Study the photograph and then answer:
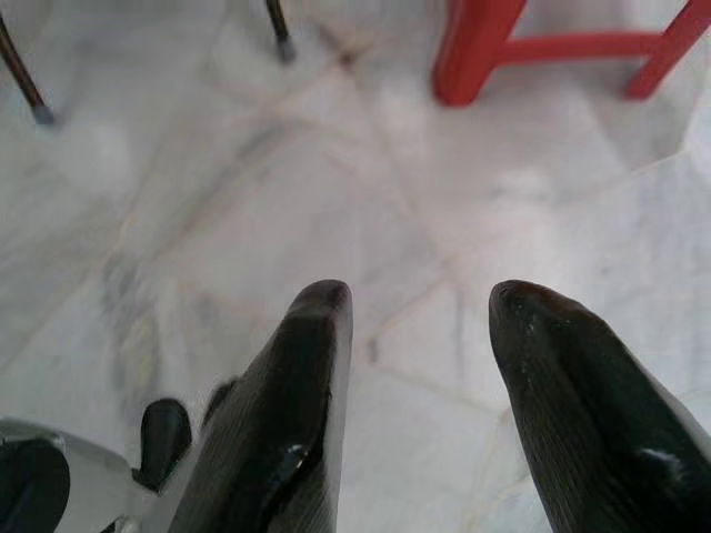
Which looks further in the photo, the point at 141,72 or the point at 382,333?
the point at 141,72

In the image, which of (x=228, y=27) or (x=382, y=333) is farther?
(x=228, y=27)

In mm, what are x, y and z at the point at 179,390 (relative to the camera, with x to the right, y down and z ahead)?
(-255, 190, 670)

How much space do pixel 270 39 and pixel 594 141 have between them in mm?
579

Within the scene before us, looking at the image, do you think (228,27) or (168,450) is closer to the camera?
(168,450)

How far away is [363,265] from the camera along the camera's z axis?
2.225 ft

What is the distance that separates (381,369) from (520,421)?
586 millimetres

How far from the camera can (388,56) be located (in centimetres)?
74.2

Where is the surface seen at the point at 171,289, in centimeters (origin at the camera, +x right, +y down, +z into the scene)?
(-27.3, 4.0, 68.7)

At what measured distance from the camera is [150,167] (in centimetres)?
75.7

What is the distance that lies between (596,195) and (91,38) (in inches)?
36.77

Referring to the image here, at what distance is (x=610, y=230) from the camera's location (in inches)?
26.78

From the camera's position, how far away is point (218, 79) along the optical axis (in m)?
0.797

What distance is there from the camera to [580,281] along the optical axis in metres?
0.665

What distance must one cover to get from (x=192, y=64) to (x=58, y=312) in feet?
1.580

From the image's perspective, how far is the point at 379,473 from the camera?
63.2 cm

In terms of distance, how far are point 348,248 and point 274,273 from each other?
117mm

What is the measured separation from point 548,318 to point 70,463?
35.8 cm

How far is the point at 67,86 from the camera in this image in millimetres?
822

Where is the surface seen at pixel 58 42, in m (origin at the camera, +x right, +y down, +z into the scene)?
(-0.541, -0.410, 0.836)

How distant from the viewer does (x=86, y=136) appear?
79.4cm
